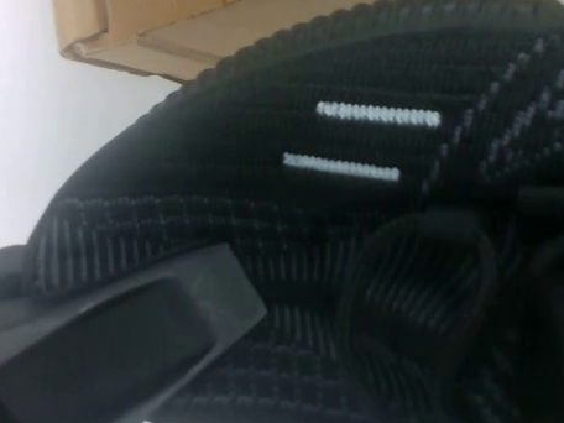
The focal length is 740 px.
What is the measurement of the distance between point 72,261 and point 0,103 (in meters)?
0.373

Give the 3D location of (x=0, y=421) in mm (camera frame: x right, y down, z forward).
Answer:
(-62, 47, 171)

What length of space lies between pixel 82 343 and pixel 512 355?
0.316ft

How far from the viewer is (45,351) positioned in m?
0.170

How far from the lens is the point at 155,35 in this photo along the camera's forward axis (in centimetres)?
28.8

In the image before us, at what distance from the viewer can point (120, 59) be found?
314 mm

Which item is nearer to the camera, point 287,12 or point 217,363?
point 217,363

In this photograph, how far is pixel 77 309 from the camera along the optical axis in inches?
6.71

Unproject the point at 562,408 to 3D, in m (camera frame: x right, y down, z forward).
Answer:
(0.030, 0.021, 0.080)

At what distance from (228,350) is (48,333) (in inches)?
1.58

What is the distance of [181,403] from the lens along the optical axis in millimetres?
177

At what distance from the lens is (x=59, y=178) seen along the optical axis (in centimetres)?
49.1

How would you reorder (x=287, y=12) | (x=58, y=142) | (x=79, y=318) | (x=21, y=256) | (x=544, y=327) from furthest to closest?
(x=58, y=142), (x=287, y=12), (x=21, y=256), (x=79, y=318), (x=544, y=327)

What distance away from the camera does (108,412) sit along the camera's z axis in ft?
0.578

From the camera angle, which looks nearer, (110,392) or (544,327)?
(544,327)

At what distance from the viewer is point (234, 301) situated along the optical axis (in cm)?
17.4
